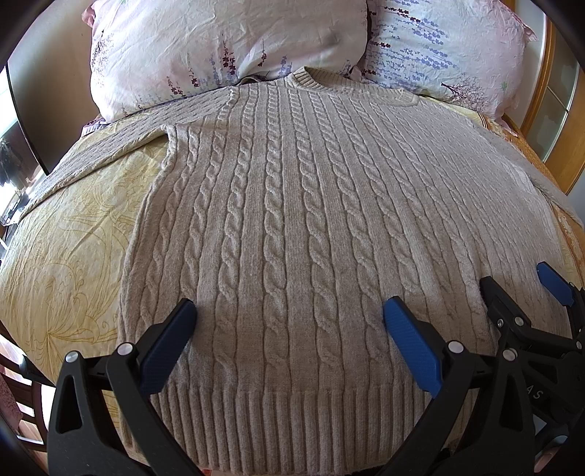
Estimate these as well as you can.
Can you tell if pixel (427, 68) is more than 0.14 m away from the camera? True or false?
true
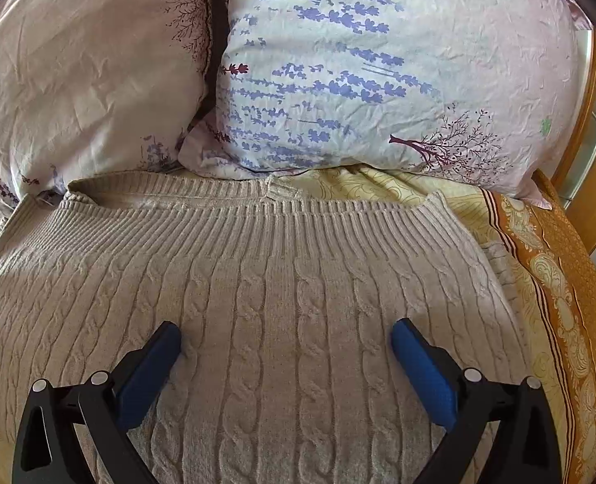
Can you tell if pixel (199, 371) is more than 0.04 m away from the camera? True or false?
true
